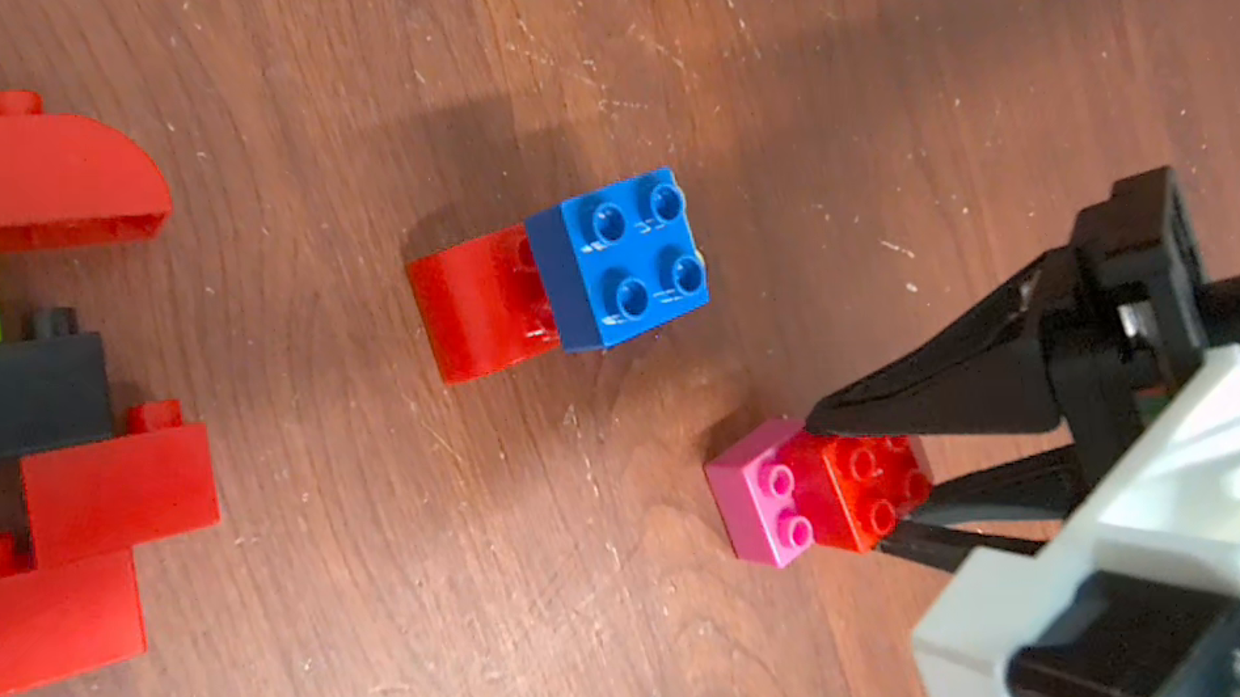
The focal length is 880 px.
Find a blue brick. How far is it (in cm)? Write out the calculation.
Position in the image: (618, 256)
Edges: (546, 287), (694, 239)
Size in the image = √((694 − 546)² + (287 − 239)²) = 156 px
Physical size ≈ 3.6 cm
Distance from the camera = focal length × physical size ÷ size in the image = 880 × 3.6 ÷ 156 = 20.3 cm
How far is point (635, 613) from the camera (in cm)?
25.9
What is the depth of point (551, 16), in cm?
26.2
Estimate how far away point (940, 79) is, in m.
0.355
